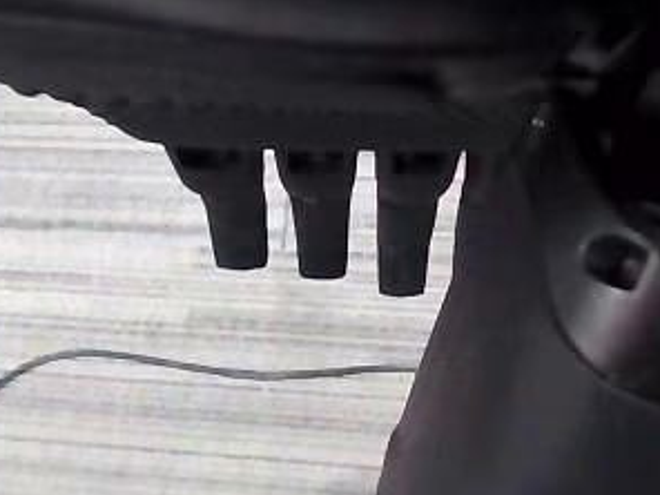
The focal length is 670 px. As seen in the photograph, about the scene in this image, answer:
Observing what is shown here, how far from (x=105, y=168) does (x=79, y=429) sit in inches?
11.33

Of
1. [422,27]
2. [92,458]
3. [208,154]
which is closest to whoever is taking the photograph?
[422,27]

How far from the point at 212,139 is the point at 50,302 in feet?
2.478

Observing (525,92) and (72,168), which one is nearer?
(525,92)

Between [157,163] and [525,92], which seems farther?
[157,163]

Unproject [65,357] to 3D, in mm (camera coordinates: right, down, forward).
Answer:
(-281, 120, 752)

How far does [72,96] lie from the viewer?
6.7 cm

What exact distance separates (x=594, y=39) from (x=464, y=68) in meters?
0.010

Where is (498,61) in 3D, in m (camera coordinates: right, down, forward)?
(0.013, -0.015, 0.054)

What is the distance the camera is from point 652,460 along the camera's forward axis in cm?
5.7

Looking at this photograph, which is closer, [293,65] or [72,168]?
[293,65]

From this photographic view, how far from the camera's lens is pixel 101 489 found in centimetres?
70.8

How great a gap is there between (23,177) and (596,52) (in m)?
0.847

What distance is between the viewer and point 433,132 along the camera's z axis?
0.067 metres

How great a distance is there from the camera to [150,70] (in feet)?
0.191

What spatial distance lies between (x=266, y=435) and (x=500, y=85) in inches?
26.17

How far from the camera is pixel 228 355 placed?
2.340 ft

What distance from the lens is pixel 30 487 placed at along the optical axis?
2.381ft

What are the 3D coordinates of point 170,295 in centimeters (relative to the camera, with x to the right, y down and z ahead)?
(-16.9, 5.3, 74.3)

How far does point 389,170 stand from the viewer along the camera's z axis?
4.54 inches

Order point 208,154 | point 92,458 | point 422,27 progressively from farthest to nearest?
point 92,458, point 208,154, point 422,27

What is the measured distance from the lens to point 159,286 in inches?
29.48

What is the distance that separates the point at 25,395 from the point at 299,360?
11.91 inches
